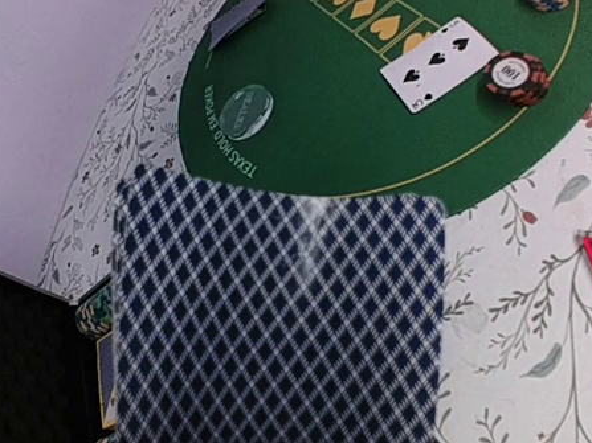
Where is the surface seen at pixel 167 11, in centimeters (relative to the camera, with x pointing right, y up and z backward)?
(-21.2, 35.0, -67.4)

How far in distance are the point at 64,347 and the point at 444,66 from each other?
426mm

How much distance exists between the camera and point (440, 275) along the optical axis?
0.07 metres

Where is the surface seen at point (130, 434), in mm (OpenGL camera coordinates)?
(-26, -33, -62)

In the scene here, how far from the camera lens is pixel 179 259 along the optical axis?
69 millimetres

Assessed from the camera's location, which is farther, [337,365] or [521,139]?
[521,139]

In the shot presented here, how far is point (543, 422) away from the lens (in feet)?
0.68

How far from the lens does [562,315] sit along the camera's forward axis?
0.22 metres

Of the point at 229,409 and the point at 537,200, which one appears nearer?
the point at 229,409

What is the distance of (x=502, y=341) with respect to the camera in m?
0.24

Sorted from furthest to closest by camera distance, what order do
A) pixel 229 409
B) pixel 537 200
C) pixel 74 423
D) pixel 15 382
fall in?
pixel 74 423, pixel 15 382, pixel 537 200, pixel 229 409

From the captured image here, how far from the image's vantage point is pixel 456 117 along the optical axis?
31.0cm

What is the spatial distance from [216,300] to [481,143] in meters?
0.27

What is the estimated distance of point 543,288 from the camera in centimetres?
23.5

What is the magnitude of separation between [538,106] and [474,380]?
18.7 centimetres

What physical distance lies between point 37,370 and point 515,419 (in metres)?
0.38

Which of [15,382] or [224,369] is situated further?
[15,382]

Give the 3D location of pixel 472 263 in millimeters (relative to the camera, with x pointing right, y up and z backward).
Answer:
(110, -26, -266)

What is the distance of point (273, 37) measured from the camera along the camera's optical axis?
46.8 cm

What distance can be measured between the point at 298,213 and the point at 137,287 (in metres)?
0.03

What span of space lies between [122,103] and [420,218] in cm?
63.3

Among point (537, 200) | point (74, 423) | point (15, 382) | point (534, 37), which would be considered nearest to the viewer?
point (537, 200)

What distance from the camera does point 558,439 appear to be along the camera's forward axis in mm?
198
